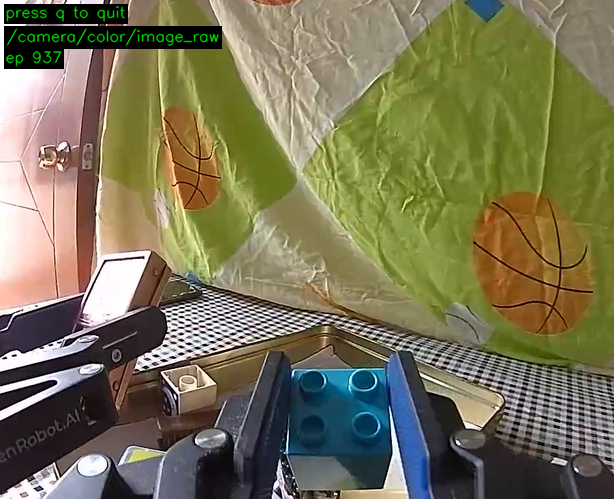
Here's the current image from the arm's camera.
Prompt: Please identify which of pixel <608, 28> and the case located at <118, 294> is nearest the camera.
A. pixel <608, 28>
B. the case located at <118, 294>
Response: B. the case located at <118, 294>

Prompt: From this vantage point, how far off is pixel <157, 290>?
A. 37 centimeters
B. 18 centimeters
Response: B. 18 centimeters

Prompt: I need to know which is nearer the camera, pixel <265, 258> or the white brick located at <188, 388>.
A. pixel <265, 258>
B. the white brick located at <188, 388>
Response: B. the white brick located at <188, 388>

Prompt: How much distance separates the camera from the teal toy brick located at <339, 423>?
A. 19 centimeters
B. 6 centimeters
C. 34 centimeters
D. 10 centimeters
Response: D. 10 centimeters

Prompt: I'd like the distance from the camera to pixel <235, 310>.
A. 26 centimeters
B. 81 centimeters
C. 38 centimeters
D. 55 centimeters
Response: D. 55 centimeters

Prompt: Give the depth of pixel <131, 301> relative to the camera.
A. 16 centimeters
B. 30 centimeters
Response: A. 16 centimeters

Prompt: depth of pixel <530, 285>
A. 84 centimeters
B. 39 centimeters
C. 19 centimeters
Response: B. 39 centimeters

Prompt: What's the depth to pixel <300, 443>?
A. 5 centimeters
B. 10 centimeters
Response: B. 10 centimeters

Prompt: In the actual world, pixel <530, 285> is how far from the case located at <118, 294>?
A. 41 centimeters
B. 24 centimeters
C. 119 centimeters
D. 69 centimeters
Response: A. 41 centimeters

